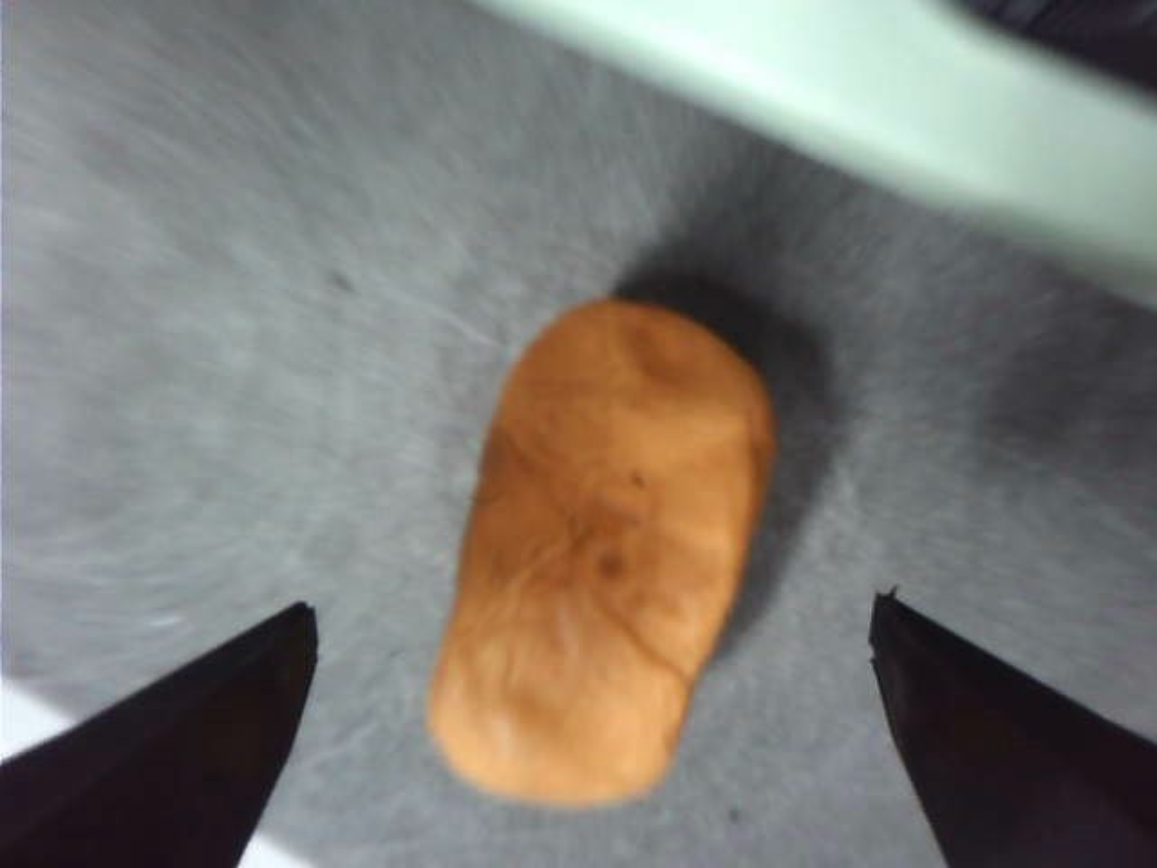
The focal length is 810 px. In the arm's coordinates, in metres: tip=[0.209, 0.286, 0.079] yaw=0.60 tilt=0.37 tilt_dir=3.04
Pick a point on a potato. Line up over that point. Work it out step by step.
Potato: pixel (602, 548)
Where the gripper would land: (610, 613)
Error right in the picture ≈ -0.002 m
Error up in the picture ≈ 0.010 m
Picture right, in the arm's axes = (cos(yaw), sin(yaw)) = (cos(0.60), sin(0.60)) = (0.825, 0.565)
Picture up, in the arm's axes = (-sin(yaw), cos(yaw)) = (-0.565, 0.825)
Move = error right × picture right + error up × picture up = -0.002 × (0.825, 0.565) + 0.010 × (-0.565, 0.825) = (-0.007, 0.007) m
New position = tip + move = (0.209, 0.286) + (-0.007, 0.007) = (0.202, 0.293) m
Distance to move = √((-0.007)² + 0.007²) = 0.010 m
Already lined up (within 0.02 m)? 0.010 < 0.02, so yes
